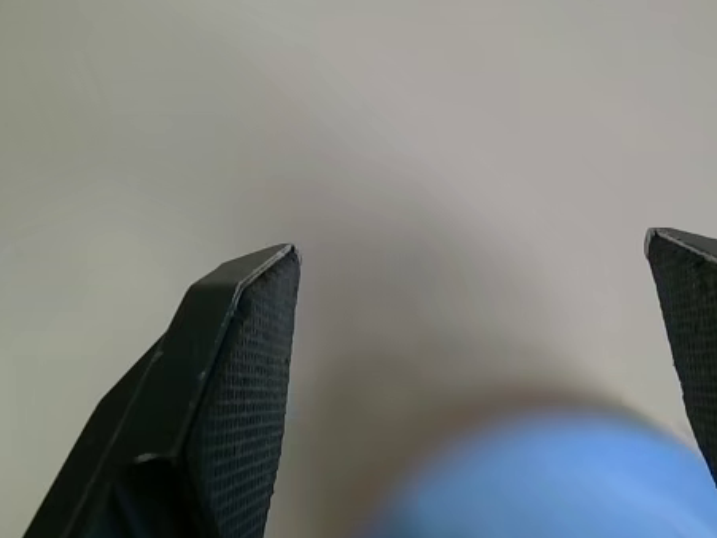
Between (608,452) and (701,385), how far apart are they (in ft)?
0.41

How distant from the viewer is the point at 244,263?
0.301 ft

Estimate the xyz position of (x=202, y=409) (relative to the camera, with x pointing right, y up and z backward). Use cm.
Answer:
(-1.5, -1.4, -6.5)

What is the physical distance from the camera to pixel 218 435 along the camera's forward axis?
0.224 ft

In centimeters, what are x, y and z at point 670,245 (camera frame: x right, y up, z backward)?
(4.8, 0.3, -9.2)

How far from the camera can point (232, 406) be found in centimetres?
7.2

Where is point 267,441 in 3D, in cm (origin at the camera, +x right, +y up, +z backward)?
(-1.1, -2.2, -8.4)

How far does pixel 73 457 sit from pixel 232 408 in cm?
1.6

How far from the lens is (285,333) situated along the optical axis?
0.10 meters

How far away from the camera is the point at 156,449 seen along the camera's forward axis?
0.06 m

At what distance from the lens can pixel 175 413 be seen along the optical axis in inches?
2.52

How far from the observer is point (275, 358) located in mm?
89

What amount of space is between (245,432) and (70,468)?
19 mm

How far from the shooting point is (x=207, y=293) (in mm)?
78

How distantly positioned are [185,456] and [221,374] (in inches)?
0.40

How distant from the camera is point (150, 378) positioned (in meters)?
0.07
